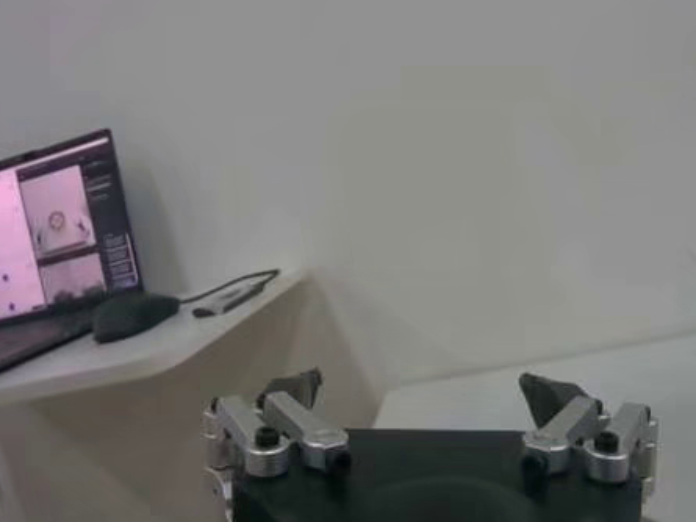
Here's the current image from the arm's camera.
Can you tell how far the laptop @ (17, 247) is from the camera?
Approximately 83.0 cm
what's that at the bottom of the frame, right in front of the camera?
It's the robot's gripper, a black body with silver metal finger linkages.
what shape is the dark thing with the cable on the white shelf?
rounded, like a low dome
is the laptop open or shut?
open, screen on
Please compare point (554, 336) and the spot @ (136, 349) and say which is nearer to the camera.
The spot @ (136, 349)
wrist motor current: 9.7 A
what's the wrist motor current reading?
9.7 A
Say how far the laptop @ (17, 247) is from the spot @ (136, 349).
Approximately 46.1 cm
